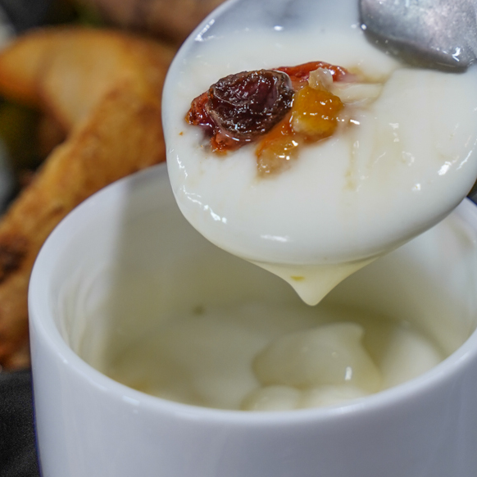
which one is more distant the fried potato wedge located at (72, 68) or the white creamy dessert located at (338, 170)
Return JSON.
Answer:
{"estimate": "fried potato wedge"}
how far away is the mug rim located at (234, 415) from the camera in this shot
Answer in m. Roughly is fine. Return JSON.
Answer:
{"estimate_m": 0.13}
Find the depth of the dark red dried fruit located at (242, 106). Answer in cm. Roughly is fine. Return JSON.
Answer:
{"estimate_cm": 14}
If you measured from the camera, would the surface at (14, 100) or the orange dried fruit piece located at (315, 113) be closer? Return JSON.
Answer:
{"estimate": "orange dried fruit piece located at (315, 113)"}
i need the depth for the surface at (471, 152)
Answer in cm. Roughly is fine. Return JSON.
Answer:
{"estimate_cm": 14}
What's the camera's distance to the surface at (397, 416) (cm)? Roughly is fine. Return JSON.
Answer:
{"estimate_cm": 13}
